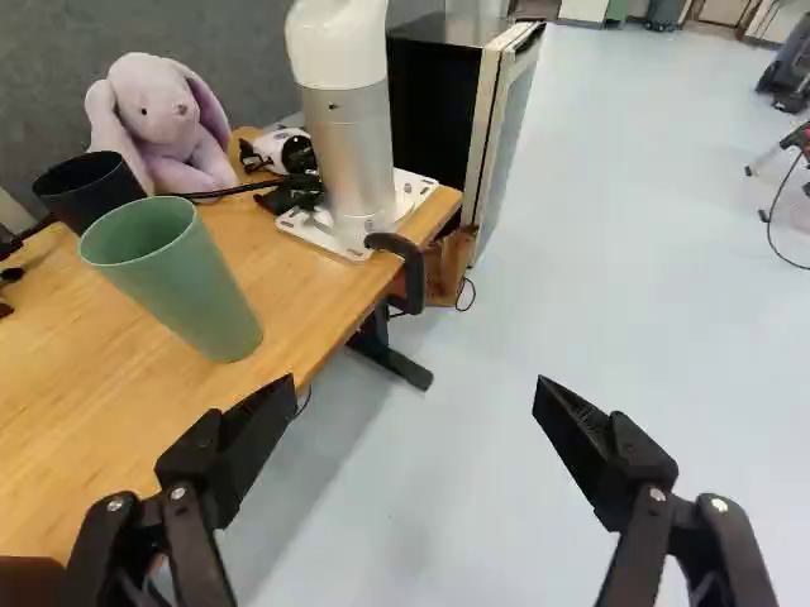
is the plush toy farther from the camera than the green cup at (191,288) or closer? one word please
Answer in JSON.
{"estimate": "farther"}

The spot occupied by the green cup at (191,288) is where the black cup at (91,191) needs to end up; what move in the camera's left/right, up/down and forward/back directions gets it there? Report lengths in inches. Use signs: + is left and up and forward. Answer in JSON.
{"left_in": -4.9, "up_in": -3.9, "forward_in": -1.1}

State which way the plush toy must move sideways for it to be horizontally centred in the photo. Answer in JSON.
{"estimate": "right"}

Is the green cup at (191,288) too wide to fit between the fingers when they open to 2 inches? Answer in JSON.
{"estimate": true}

